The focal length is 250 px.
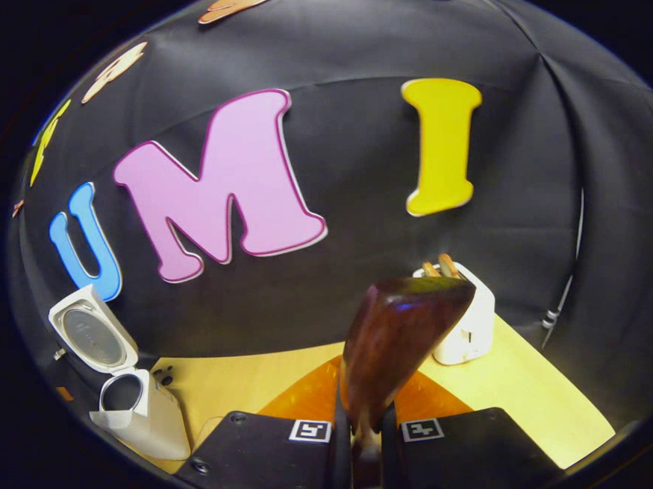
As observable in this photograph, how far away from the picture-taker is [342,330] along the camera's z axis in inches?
22.20

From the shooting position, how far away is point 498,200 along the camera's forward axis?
0.424 m

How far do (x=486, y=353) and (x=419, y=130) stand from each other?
507 mm

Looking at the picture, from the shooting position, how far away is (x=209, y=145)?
30.9 centimetres

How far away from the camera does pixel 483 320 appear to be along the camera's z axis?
341 millimetres

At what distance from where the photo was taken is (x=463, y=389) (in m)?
0.304

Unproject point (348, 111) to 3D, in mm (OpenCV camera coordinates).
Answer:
(26, -234, 317)

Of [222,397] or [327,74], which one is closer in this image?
[327,74]

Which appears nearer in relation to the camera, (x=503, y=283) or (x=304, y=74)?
(x=304, y=74)

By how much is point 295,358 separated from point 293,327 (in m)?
0.104

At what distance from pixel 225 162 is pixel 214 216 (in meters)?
0.102

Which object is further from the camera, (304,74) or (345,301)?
(345,301)

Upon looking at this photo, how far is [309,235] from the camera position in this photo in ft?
1.349

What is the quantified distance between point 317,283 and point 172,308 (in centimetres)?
36.5

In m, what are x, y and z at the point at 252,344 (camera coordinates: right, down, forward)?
(-0.205, 0.299, 0.570)

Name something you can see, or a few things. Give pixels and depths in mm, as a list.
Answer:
- white chopstick holder [469, 326]: 347 mm
- wooden spoon [400, 344]: 55 mm

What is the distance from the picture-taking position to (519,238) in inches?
17.15

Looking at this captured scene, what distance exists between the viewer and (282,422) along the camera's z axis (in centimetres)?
6.2
